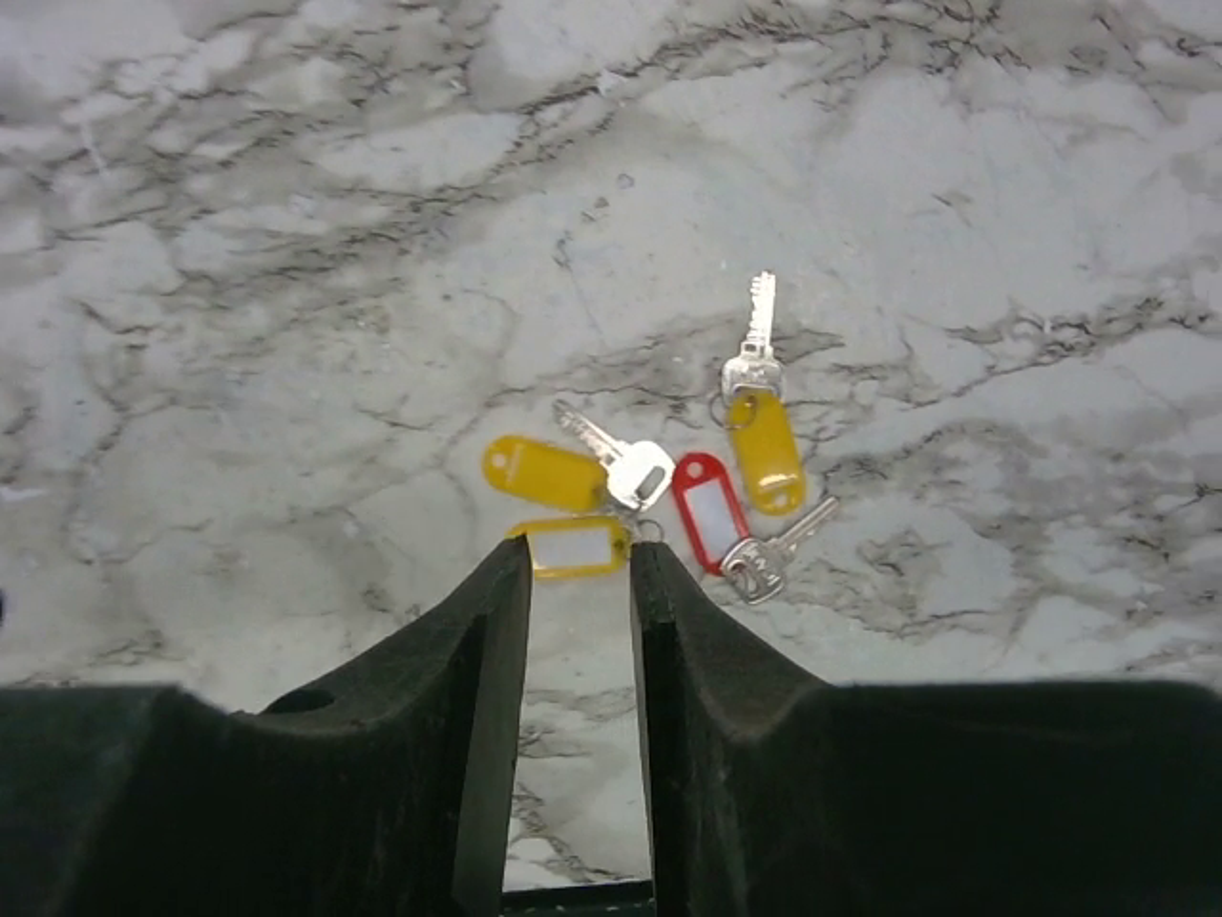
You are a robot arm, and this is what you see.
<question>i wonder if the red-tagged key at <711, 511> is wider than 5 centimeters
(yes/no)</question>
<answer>no</answer>
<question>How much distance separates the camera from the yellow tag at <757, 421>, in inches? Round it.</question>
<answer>It's roughly 11 inches from the lens.</answer>
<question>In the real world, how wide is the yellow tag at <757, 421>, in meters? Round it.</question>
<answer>Best guess: 0.02 meters.</answer>
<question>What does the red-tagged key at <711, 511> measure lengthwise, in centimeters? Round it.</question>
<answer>Best guess, 4 centimeters.</answer>
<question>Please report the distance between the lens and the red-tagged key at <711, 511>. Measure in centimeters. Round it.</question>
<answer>The depth is 29 centimeters.</answer>
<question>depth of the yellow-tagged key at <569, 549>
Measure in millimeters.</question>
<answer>The yellow-tagged key at <569, 549> sits about 287 millimeters away.</answer>
